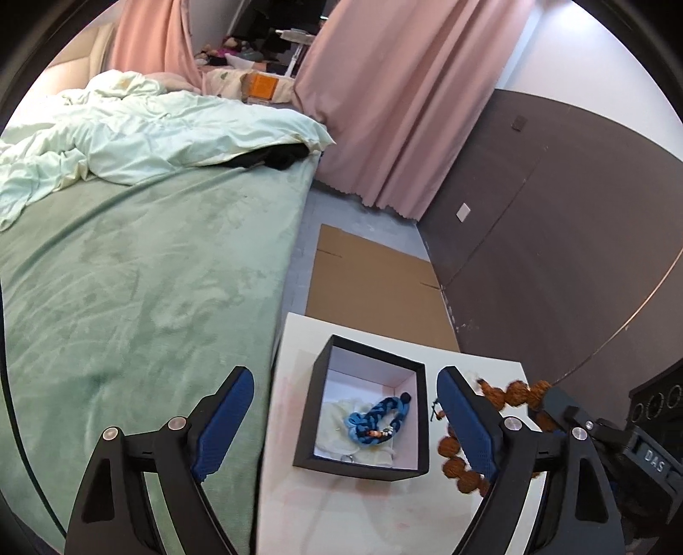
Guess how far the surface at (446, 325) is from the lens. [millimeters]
1142 mm
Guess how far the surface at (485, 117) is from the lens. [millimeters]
1145 mm
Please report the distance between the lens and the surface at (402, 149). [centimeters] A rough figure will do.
133 cm
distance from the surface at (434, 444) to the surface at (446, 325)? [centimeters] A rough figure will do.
96 cm
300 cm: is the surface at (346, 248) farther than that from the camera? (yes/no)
No
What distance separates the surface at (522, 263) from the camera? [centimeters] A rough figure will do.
83 cm
